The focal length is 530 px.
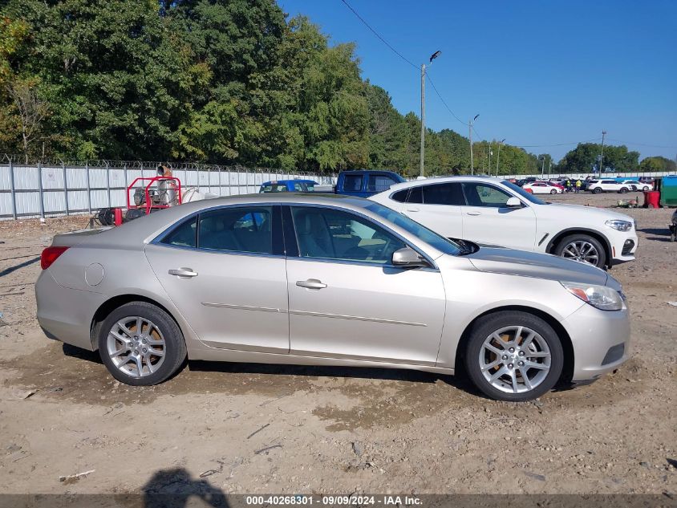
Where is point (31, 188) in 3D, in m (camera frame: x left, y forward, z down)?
(12.50, 21.68, -2.65)

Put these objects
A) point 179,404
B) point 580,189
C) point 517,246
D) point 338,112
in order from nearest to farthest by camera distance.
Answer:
point 179,404 → point 517,246 → point 338,112 → point 580,189

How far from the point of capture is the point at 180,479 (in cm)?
318

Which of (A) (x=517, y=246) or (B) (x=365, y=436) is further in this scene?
(A) (x=517, y=246)

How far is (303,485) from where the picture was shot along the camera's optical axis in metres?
3.10

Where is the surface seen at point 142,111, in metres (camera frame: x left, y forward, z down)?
(11.04, 29.94, -7.99)

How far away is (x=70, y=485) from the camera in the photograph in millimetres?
3151

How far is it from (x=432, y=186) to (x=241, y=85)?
31537mm

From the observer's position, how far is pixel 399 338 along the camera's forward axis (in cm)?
410

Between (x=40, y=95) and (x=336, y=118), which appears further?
(x=336, y=118)

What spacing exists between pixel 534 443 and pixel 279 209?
103 inches

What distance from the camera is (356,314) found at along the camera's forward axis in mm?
4098

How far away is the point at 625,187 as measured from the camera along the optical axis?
56.0 m

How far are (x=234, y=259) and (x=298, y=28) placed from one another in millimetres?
49742

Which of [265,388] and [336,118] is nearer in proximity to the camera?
[265,388]

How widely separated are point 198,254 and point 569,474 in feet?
10.2

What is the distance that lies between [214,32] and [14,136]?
1598cm

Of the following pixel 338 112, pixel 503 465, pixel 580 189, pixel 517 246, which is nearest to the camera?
pixel 503 465

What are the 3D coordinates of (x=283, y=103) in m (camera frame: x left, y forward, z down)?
(4.16, 40.25, -11.34)

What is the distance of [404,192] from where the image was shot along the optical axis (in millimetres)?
9649

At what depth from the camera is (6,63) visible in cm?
2563

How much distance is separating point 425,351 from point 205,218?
216 centimetres

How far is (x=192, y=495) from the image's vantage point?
9.93ft
